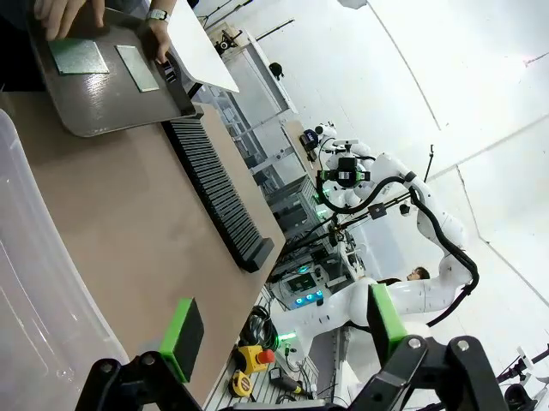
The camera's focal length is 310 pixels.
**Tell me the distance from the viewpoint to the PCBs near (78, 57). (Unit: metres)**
0.44

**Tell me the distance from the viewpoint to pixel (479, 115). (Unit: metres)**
3.56

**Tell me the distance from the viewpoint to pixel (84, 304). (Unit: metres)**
0.26

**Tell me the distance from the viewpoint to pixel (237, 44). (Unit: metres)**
3.18

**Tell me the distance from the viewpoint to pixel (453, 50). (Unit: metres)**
3.33

